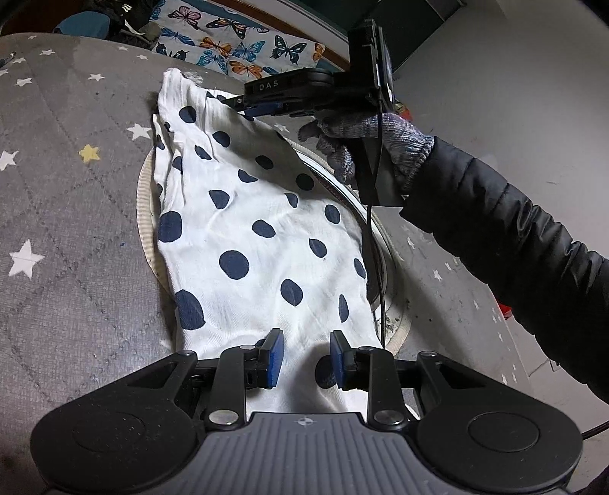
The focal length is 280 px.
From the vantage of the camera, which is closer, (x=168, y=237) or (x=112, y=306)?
(x=112, y=306)

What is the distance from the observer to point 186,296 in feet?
0.470

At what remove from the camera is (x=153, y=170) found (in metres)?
0.196

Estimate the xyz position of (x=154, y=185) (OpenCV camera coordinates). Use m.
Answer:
(-0.116, -0.063, 0.188)

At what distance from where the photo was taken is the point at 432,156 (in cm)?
23.4

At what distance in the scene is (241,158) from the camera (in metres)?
0.264

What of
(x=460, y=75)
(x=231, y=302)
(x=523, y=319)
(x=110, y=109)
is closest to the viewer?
(x=231, y=302)

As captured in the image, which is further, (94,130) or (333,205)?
(333,205)

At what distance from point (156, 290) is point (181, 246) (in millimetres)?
33

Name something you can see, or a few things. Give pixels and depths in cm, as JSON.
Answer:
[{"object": "round cream-rimmed cushion", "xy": [146, 213], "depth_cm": 17.0}]

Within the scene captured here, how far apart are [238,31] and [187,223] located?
178.3cm

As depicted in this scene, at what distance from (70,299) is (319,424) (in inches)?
5.38

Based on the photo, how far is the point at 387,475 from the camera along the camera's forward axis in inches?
1.65

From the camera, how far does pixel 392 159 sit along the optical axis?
24.8 centimetres

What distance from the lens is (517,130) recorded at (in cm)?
154.1

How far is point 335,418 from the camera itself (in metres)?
0.063

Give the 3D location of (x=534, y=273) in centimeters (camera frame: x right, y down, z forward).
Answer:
(22.4, 0.6, 21.3)

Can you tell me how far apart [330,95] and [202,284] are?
196mm
